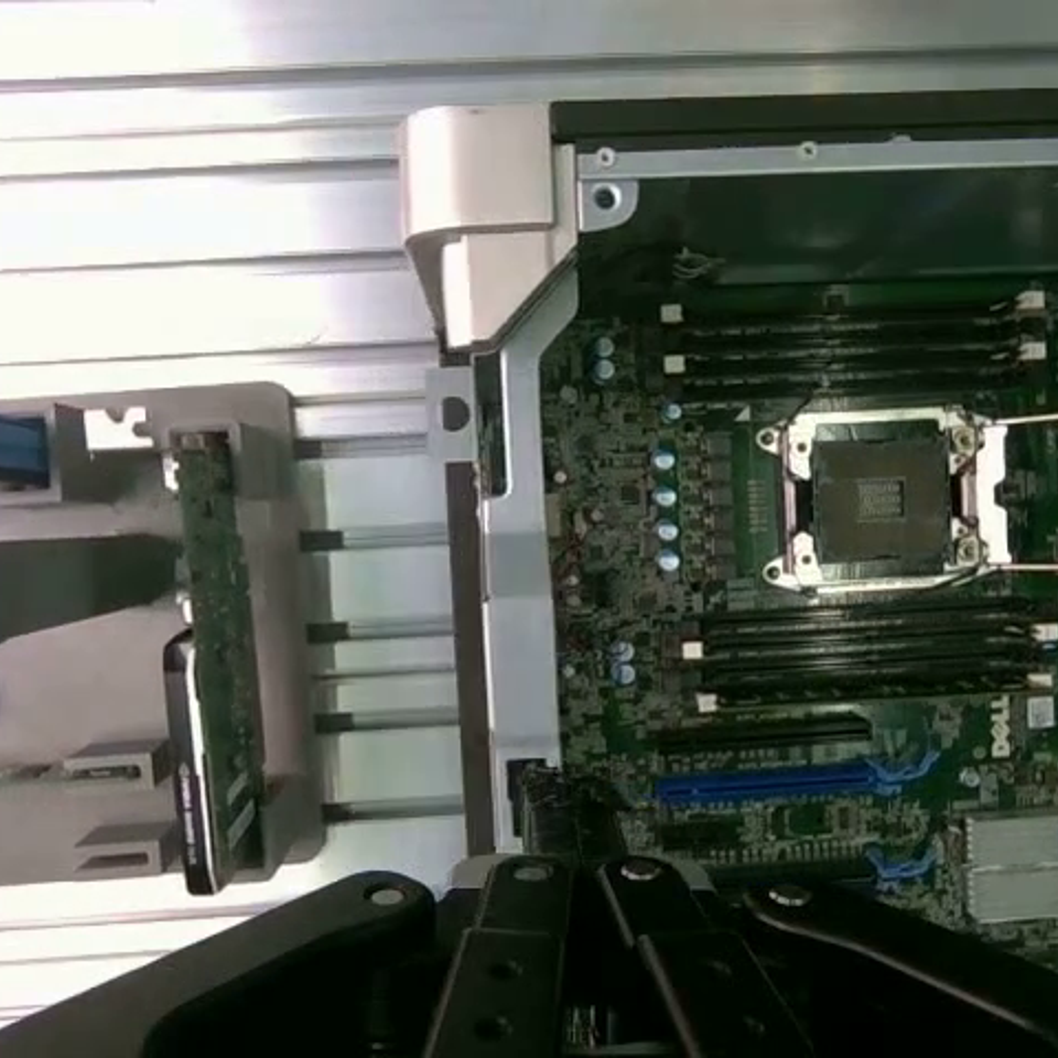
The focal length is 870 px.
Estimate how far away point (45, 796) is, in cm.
36.8
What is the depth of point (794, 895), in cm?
10.3
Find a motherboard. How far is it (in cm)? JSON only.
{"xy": [876, 563], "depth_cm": 36.2}
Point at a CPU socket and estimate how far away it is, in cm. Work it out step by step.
Location: (876, 483)
Edges: (781, 504), (975, 496)
Size in the image = sqrt((975 - 781)^2 + (504 - 496)^2) = 194 px
True size ≈ 8.2 cm
Depth = focal length * true size / size in the image = 870 * 8.2 / 194 = 36.8 cm
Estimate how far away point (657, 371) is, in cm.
35.3
